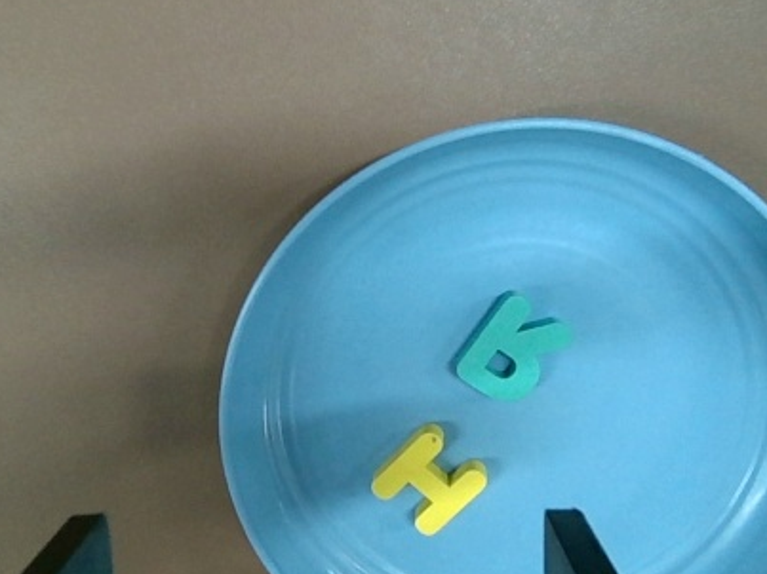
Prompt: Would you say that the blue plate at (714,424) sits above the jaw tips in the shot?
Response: Yes.

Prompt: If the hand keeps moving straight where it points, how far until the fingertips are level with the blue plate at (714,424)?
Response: 0.08m from the fingertips.

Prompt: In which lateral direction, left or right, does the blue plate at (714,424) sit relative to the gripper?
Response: The answer is right.

